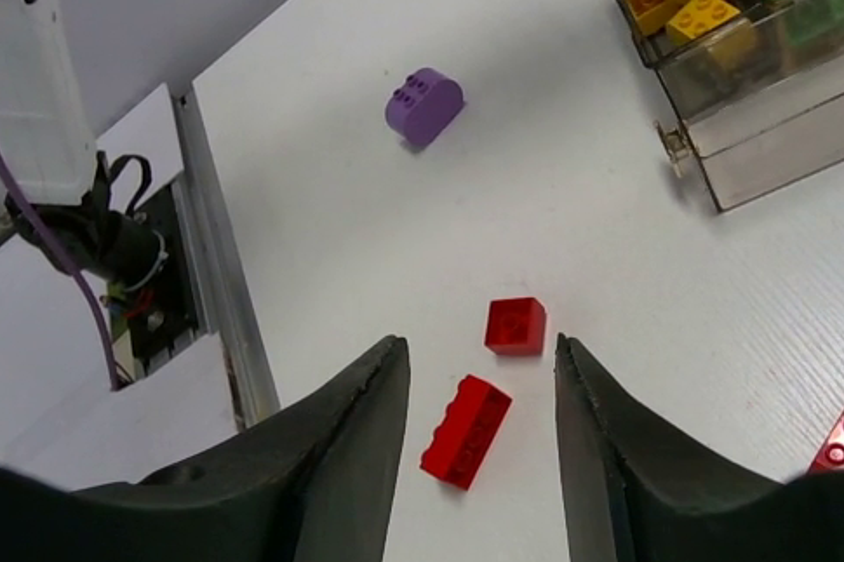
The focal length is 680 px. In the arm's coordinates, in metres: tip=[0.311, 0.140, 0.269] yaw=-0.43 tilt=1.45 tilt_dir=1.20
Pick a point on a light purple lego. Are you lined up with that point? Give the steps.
Light purple lego: pixel (427, 103)
Where the gripper would land if lowered straight down: (705, 549)
Error right in the picture ≈ -0.170 m
Error up in the picture ≈ 0.352 m
Picture right, in the arm's axes = (cos(yaw), sin(yaw)) = (cos(-0.43), sin(-0.43)) = (0.909, -0.417)
Picture up, in the arm's axes = (-sin(yaw), cos(yaw)) = (0.417, 0.909)
Move = error right · picture right + error up · picture up = -0.170 · (0.909, -0.417) + 0.352 · (0.417, 0.909) = (-0.008, 0.391) m
Goal = tip + move = (0.311, 0.140) + (-0.008, 0.391) = (0.303, 0.531) m
Length of the move = √((-0.008)² + 0.391²) = 0.391 m
Lined up (within 0.02 m)? 0.391 ≥ 0.02, so no
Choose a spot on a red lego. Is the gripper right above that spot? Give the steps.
Red lego: pixel (477, 411)
Where the gripper would land if lowered straight down: (705, 549)
Error right in the picture ≈ -0.119 m
Error up in the picture ≈ 0.083 m
Picture right, in the arm's axes = (cos(yaw), sin(yaw)) = (cos(-0.43), sin(-0.43)) = (0.909, -0.417)
Picture up, in the arm's axes = (-sin(yaw), cos(yaw)) = (0.417, 0.909)
Move = error right · picture right + error up · picture up = -0.119 · (0.909, -0.417) + 0.083 · (0.417, 0.909) = (-0.074, 0.125) m
Goal = tip + move = (0.311, 0.140) + (-0.074, 0.125) = (0.237, 0.265) m
Length of the move = √((-0.074)² + 0.125²) = 0.145 m
Lined up (within 0.02 m)? 0.145 ≥ 0.02, so no
